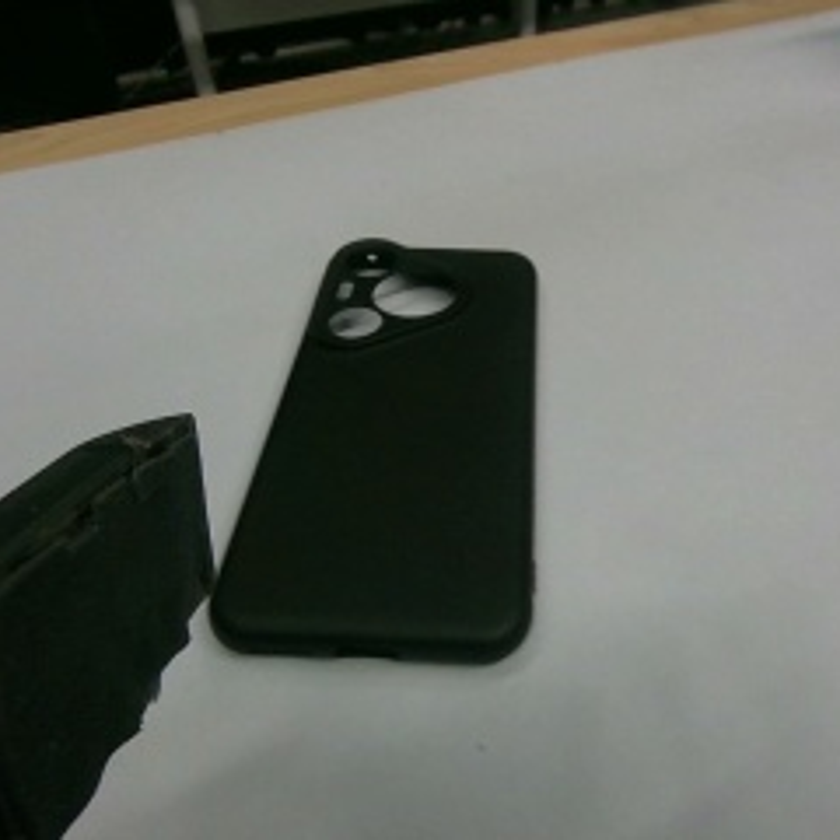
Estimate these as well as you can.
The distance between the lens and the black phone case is 21.3 cm.
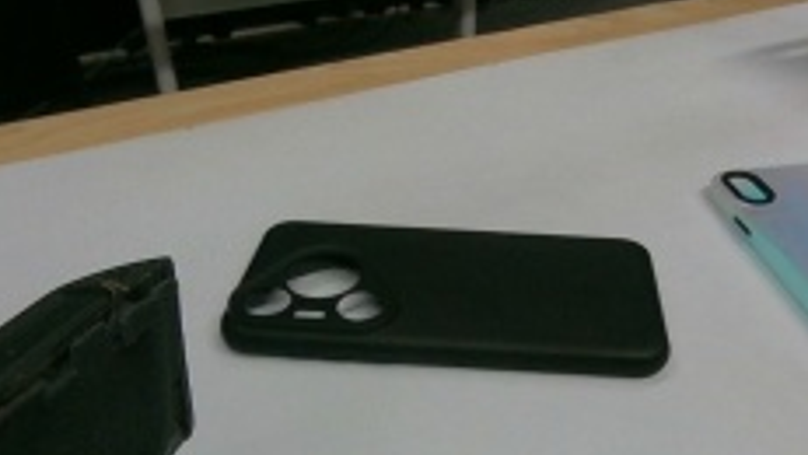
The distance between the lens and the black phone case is 28.8 cm.
